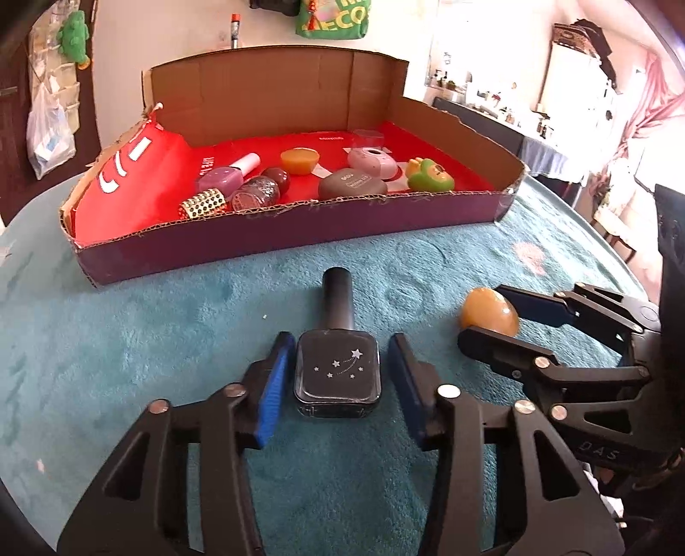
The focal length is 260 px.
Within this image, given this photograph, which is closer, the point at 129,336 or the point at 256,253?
the point at 129,336

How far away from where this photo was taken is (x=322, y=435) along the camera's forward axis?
9.2 centimetres

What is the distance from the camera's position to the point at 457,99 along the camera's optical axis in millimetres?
1200

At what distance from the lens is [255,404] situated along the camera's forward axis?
0.231 ft

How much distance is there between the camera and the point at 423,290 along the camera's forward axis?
15.6 cm

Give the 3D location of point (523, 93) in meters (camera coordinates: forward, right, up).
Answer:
(1.343, 1.463, 1.430)

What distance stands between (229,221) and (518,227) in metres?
0.269

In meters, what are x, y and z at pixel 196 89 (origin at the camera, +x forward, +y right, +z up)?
(0.242, -0.185, 0.237)

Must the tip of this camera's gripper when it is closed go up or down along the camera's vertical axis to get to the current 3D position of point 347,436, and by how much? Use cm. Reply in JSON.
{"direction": "down", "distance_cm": 3.2}

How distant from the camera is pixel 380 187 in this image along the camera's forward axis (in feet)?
0.677

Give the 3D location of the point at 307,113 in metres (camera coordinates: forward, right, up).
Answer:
(0.326, -0.047, 0.227)

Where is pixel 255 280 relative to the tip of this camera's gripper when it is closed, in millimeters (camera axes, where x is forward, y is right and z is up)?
(16, -48, 30)

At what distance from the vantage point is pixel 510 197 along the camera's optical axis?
7.74 inches

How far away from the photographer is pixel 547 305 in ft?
0.399

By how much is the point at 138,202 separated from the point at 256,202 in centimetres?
10.8

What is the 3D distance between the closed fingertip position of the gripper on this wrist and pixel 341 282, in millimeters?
30

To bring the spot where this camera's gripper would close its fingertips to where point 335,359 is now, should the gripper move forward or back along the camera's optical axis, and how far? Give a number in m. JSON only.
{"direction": "back", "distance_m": 0.032}

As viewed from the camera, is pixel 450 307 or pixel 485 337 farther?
pixel 450 307

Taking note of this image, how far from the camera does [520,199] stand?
0.967 ft

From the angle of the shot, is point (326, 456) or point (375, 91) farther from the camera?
point (375, 91)

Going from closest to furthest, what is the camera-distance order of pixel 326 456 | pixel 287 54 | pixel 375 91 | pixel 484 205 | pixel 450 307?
pixel 326 456
pixel 450 307
pixel 484 205
pixel 287 54
pixel 375 91

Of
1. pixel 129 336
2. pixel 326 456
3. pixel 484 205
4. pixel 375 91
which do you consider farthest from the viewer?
pixel 375 91

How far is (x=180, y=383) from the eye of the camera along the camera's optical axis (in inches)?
3.82

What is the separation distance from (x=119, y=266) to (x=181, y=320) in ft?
0.188

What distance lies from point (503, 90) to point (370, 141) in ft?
5.785

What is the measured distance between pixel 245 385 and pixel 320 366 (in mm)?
30

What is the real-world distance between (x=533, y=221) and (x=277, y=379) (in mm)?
319
